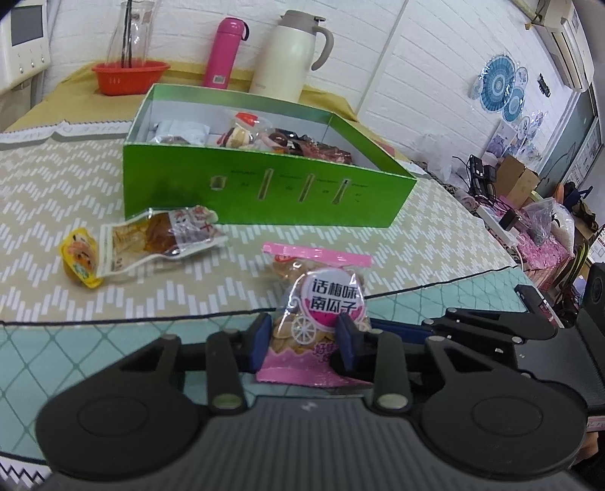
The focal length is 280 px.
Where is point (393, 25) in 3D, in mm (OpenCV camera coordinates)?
(257, -709, 645)

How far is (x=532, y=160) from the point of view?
1.51 m

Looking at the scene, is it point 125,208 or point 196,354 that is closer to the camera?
point 196,354

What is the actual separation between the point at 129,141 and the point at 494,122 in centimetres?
155.6

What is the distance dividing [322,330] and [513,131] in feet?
5.67

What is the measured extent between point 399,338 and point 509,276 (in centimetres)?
39.8

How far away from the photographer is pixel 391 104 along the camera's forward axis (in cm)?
86.7

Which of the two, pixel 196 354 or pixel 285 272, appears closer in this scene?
pixel 196 354

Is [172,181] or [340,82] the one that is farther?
[340,82]

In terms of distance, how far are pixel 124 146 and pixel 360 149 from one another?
29.7 centimetres

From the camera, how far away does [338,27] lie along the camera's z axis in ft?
2.01

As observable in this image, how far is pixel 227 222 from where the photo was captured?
22.8 cm

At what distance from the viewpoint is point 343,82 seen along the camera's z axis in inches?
29.75

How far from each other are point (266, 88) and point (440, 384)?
692 millimetres

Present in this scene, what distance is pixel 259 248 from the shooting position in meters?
0.22

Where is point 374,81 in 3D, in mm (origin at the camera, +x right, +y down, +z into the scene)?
(201, -549, 775)

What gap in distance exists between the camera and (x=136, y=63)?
0.41 metres

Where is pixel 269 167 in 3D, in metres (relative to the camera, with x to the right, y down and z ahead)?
(-0.032, -0.063, 0.206)

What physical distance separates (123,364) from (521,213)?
153.1cm

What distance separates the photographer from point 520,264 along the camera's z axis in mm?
692

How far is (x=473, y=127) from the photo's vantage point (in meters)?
1.09

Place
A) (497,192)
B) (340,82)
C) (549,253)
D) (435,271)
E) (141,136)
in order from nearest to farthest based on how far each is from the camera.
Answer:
1. (141,136)
2. (435,271)
3. (340,82)
4. (549,253)
5. (497,192)

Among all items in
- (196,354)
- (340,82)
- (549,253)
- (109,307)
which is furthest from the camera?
(549,253)
